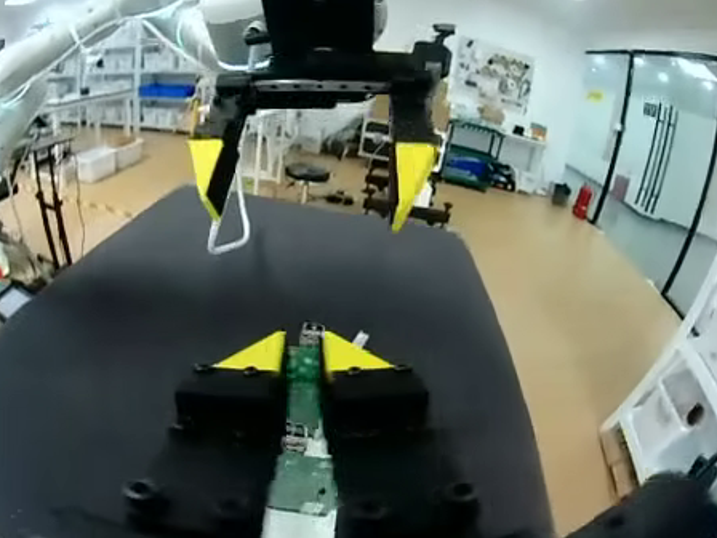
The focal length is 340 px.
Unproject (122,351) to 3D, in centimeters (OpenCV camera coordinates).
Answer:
(-26.6, 10.9, 31.7)

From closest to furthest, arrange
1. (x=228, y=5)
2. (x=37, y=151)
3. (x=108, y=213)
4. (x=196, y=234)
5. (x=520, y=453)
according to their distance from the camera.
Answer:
1. (x=228, y=5)
2. (x=520, y=453)
3. (x=196, y=234)
4. (x=37, y=151)
5. (x=108, y=213)

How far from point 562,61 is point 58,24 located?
518.6 centimetres

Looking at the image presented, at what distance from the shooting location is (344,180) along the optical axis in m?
3.228

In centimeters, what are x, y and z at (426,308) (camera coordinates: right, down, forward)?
(10.5, 6.2, 51.4)

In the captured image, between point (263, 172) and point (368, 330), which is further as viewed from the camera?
point (263, 172)

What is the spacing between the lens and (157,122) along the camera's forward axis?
3712 mm

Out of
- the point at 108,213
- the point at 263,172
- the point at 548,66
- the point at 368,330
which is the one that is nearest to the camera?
the point at 368,330

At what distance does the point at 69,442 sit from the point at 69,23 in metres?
0.706

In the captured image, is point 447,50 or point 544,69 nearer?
point 447,50

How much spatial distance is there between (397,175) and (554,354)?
1.827 meters

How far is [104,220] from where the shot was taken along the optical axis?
1.813 metres

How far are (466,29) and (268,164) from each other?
304.5 cm

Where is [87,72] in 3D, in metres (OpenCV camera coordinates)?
(-2.936, -2.036, 2.323)

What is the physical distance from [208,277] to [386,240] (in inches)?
13.87

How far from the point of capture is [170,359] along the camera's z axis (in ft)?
1.095

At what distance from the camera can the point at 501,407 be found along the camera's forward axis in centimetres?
36.6

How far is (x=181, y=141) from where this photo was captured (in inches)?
138.90

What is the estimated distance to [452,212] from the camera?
2.985 m

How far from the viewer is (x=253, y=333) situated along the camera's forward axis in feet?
1.324

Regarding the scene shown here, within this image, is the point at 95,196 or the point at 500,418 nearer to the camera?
the point at 500,418

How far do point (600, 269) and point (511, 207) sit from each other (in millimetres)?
1286

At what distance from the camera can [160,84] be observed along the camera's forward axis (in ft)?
11.510
